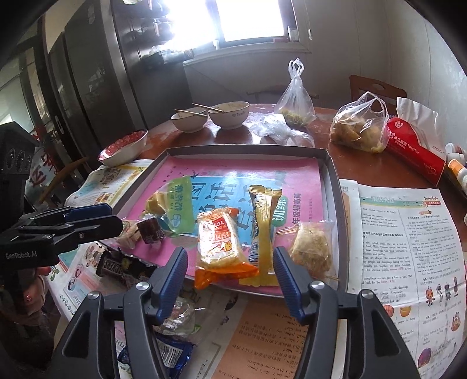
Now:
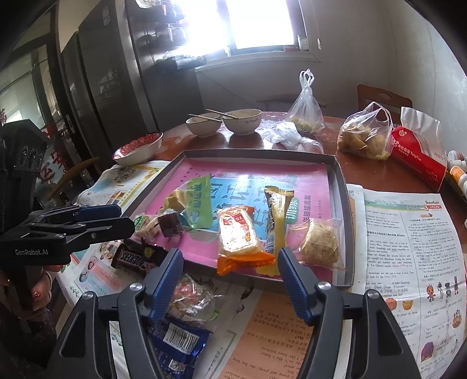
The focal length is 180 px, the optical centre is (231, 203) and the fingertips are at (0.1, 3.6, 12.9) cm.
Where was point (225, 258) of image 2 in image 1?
[203, 270]
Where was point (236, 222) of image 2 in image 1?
[217, 228]
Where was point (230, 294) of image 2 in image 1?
[212, 306]
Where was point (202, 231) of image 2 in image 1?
[183, 236]
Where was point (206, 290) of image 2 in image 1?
[186, 302]
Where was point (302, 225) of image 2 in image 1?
[290, 229]
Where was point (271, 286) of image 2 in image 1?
[255, 297]
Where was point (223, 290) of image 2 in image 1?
[205, 301]
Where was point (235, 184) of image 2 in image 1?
[219, 183]
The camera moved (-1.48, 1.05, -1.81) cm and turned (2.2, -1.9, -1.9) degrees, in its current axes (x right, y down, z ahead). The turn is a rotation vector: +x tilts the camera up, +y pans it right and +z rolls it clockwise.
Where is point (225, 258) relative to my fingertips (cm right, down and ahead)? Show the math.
In image 1: (203, 270)
Lens distortion: too large to triangulate
Depth ≈ 15.2 cm
Right of the camera ≈ -0.5 cm
Down from the camera ≈ 4.8 cm
From the fingertips = (right, down, depth) - fingertips = (-0.5, 4.8, 15.2) - (0.1, 3.6, 12.9) = (-0.6, 1.2, 2.3) cm
Would the fingertips close on that exact spot? no
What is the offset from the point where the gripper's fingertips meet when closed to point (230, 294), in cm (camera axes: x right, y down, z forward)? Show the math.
In image 1: (212, 306)
Lens distortion: too large to triangulate
Depth ≈ 17.4 cm
Right of the camera ≈ -0.1 cm
Down from the camera ≈ 9.6 cm
From the fingertips = (right, down, depth) - fingertips = (-0.1, 9.6, 17.4) - (0.1, 3.6, 12.9) = (-0.2, 6.0, 4.5) cm
Would the fingertips close on that exact spot? no
